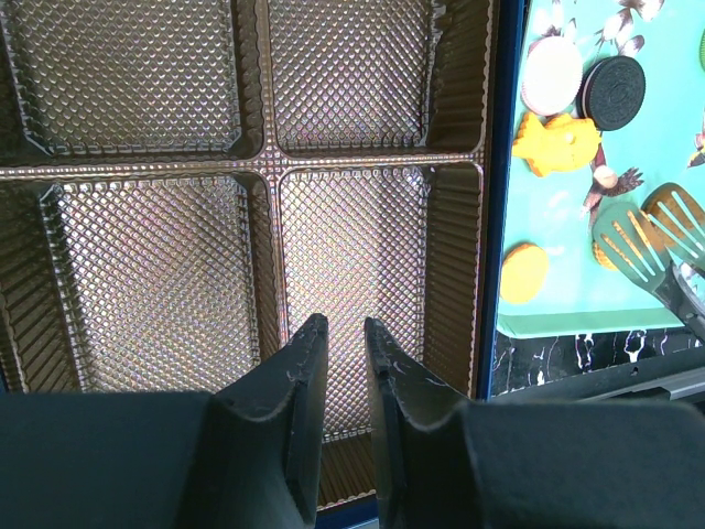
Question: To tow the mint-green tray at (584, 298) toward the nearer side edge of the picture, do you pull it left?
Answer: No

Question: If the mint-green tray at (584, 298) were shoved to the left across the picture, would it head toward the middle or the edge?
Answer: The middle

